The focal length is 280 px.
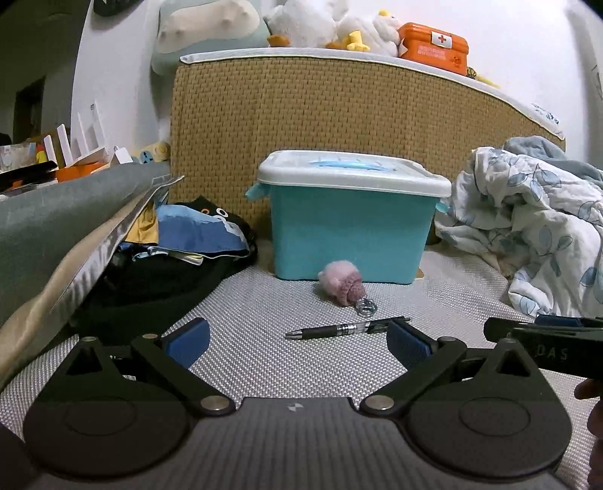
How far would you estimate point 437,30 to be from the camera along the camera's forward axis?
498mm

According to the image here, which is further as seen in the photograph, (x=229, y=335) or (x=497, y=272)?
(x=497, y=272)

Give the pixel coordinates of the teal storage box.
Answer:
(350, 237)

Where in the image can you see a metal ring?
[366, 306]

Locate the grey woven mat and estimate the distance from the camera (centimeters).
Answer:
[263,362], 24.9 centimeters

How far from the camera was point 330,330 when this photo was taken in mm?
284

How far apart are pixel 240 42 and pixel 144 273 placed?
1.902 feet

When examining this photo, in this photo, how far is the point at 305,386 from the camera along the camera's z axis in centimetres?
22.1

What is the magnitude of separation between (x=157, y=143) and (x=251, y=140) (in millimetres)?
262

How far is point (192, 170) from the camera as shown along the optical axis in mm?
573

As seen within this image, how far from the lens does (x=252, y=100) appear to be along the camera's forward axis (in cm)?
53.5

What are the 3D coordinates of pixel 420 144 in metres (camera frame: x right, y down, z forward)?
(0.277, -0.246, 0.564)

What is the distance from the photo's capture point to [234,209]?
0.597 metres

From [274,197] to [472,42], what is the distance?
0.891m

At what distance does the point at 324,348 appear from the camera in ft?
0.883

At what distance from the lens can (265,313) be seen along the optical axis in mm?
327

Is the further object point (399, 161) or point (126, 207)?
point (399, 161)

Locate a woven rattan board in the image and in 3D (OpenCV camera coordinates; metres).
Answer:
(339, 109), at (0.088, -0.306, 0.546)

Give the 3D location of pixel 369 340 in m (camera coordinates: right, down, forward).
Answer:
(0.075, 0.092, 0.280)

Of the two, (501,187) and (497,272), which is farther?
(497,272)

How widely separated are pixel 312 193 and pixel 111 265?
0.890 ft

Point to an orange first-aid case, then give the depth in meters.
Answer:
(433, 45), 0.517 meters
